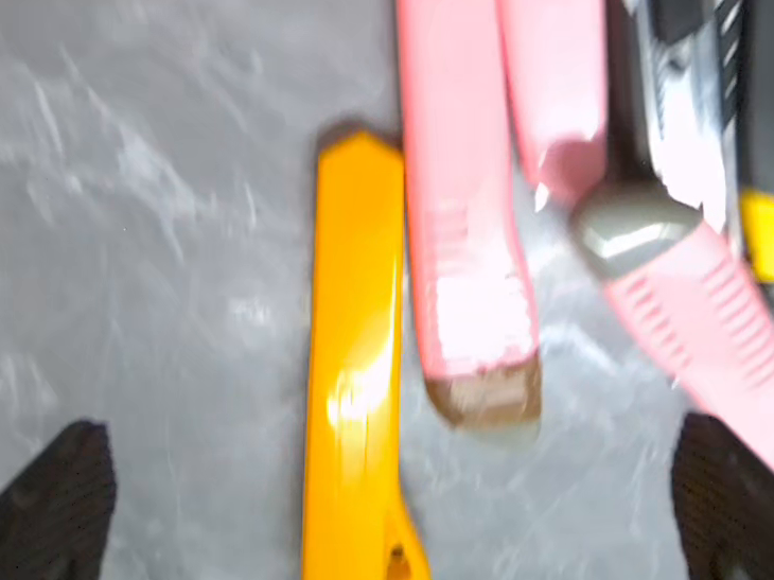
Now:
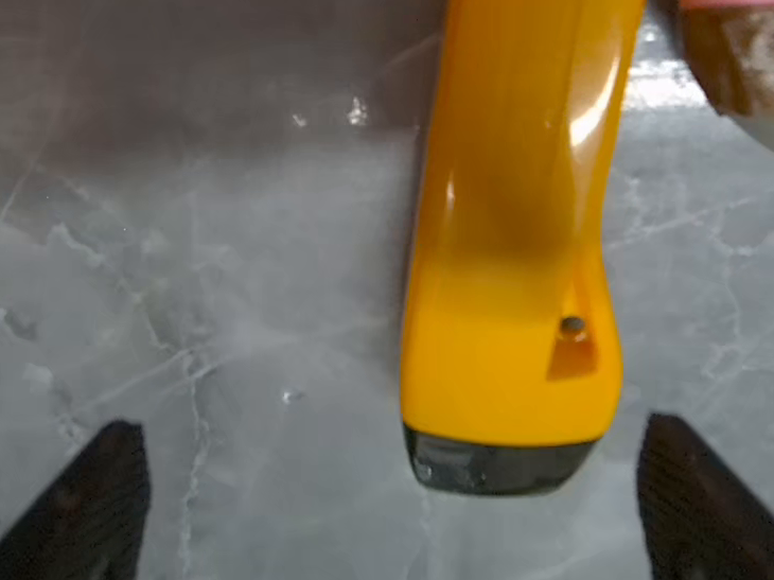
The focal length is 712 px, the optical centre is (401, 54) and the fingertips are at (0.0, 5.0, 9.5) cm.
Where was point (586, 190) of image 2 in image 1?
[390, 465]
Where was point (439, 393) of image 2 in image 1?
out of view
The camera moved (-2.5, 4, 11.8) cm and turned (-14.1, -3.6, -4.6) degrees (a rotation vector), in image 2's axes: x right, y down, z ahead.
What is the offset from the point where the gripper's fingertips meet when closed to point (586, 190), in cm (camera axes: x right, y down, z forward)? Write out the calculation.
Same point in image 1: (390, 465)
Lens distortion: small
With the camera's turn undone = (390, 465) rotated by (14.1, 3.6, 4.6) degrees = (411, 257)
Shift in x = 411 - 586 = -175 px
Pixels from centre = 411 - 401 = 10 px
Depth = (focal length * move right - pixels from centre * move ahead) / shift = (712 * (-2.5) - 10 * 11.8) / (-175) = (-1780 - 118) / (-175) = -1898 / (-175) = 10.8 cm
Right of the camera = (x - centre x) * depth / focal length = (586 - 401) * 10.8 / 712 = 2.8 cm
Down from the camera = (y - centre y) * depth / focal length = (190 - 54) * 10.8 / 712 = 2.1 cm
Offset = (right, down, depth) - fingertips = (2.8, 2.1, 10.8) - (0.0, 5.0, 9.5) = (2.8, -2.9, 1.3) cm
Between the fingers? no
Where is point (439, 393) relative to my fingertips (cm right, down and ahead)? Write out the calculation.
Same point in image 1: out of view, so can't triangulate
Depth: about 11.7 cm
Right of the camera: about 0.6 cm
Down from the camera: about 5.2 cm
Offset = (right, down, depth) - fingertips = (0.6, 5.2, 11.7) - (0.0, 5.0, 9.5) = (0.6, 0.2, 2.2) cm
Between the fingers? no
